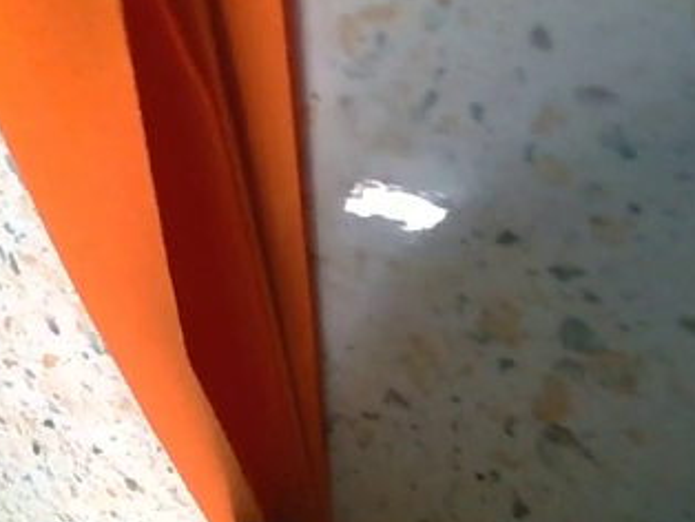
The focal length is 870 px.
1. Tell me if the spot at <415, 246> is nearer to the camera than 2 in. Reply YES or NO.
NO
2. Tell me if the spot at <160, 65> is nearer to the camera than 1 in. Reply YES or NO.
NO
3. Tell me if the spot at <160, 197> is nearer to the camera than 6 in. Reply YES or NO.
YES
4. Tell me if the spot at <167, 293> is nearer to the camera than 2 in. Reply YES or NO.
NO
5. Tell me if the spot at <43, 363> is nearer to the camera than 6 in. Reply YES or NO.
YES
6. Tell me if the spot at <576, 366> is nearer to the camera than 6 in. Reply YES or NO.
YES
